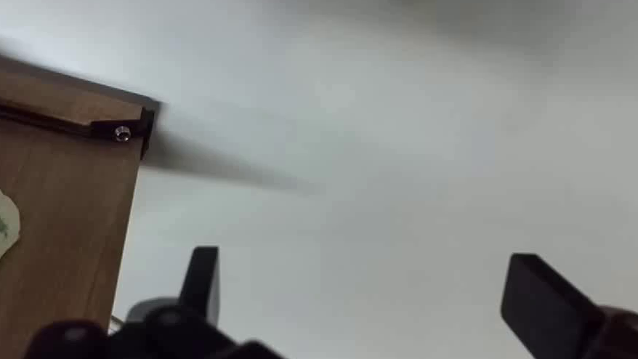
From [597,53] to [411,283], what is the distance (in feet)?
0.828

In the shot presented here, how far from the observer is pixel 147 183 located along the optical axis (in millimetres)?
439

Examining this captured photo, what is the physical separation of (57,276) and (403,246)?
0.325 m

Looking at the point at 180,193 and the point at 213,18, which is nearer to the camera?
the point at 213,18

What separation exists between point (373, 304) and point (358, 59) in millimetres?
252

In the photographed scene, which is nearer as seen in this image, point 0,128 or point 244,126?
point 0,128

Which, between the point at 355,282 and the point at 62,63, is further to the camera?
the point at 355,282

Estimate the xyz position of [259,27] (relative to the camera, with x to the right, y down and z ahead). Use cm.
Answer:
(-4.3, -10.9, 38.9)

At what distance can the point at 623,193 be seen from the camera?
524 mm

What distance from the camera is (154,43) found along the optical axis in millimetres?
383

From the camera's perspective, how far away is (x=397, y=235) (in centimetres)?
50.7

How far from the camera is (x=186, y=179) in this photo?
1.455 feet

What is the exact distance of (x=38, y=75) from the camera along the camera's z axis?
383mm

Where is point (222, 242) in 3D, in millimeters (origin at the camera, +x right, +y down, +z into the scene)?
(-88, 57, 475)

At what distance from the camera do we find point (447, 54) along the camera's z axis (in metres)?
0.423

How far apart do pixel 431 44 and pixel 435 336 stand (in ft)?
1.027

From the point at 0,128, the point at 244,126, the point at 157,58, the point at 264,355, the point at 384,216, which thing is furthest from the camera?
the point at 384,216

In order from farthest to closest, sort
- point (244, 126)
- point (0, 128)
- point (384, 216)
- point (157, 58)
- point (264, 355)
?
1. point (384, 216)
2. point (244, 126)
3. point (157, 58)
4. point (0, 128)
5. point (264, 355)

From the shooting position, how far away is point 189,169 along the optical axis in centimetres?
44.0

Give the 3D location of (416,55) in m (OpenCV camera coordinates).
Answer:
(0.072, -0.093, 0.419)

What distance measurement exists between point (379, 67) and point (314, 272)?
20.2 cm

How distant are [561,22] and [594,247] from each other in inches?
9.52

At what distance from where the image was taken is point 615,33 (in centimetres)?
43.6
